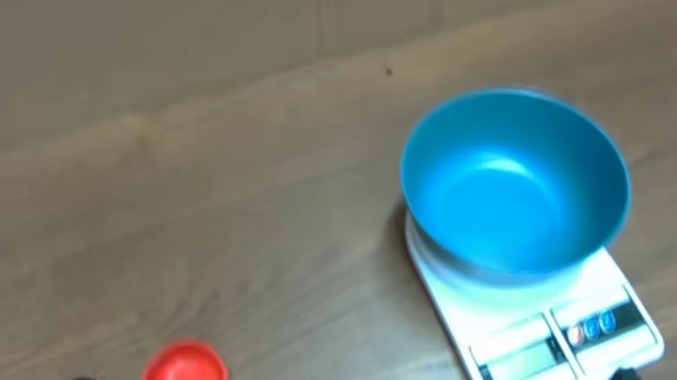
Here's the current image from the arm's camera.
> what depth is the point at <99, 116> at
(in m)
It's roughly 0.587 metres from the lens.
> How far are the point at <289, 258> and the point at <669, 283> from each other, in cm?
Best guess: 33.3 centimetres.
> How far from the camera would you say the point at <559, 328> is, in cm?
About 38.7 centimetres.
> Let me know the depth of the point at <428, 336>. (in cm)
Its depth is about 41.2 centimetres.
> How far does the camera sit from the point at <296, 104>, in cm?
57.8 centimetres from the camera.
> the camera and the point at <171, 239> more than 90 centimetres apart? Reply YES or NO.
NO
